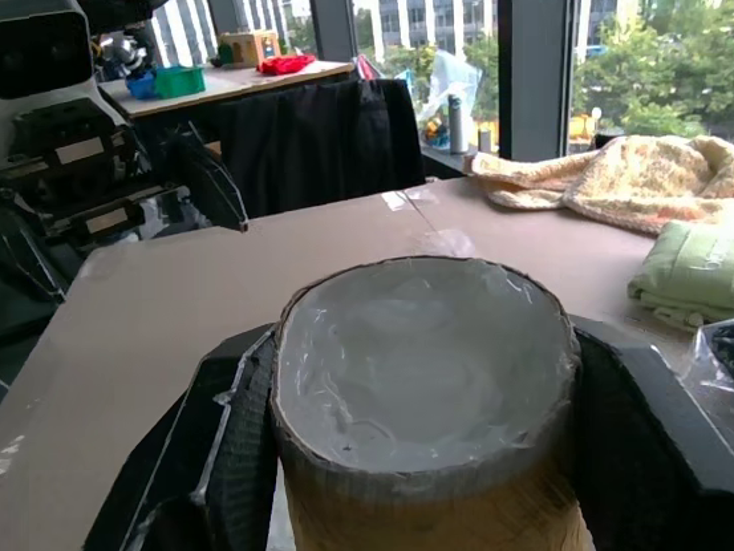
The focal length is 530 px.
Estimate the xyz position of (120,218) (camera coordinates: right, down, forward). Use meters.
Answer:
(-0.120, -0.028, 0.251)

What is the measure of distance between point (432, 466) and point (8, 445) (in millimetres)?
396

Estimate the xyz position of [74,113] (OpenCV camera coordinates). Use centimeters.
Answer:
(-13.1, -7.3, 23.1)

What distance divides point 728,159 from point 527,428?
0.587 meters

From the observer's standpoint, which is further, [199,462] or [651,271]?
[651,271]

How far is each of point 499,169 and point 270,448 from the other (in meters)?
0.602

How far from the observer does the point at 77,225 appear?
0.243 metres

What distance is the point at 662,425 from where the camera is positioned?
2.42 inches

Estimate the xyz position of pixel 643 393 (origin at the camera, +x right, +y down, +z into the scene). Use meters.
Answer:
(0.035, 0.015, 0.066)

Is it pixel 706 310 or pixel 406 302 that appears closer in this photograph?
pixel 406 302

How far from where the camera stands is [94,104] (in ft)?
0.773

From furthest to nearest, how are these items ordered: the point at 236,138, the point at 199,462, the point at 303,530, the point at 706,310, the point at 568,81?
1. the point at 568,81
2. the point at 236,138
3. the point at 706,310
4. the point at 303,530
5. the point at 199,462

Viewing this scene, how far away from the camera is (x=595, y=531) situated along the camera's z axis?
0.247 ft

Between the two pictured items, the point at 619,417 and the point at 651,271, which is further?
the point at 651,271

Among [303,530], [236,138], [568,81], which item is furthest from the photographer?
[568,81]

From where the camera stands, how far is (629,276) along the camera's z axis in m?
0.435

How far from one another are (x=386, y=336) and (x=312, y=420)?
2.2 centimetres

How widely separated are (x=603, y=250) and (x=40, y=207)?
0.442m

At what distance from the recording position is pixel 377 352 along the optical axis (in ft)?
0.301

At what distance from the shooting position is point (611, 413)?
0.072 metres

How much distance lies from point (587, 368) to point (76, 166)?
23.9 centimetres

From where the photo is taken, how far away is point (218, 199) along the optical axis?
22.5 cm

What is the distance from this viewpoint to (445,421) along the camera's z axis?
0.255 feet
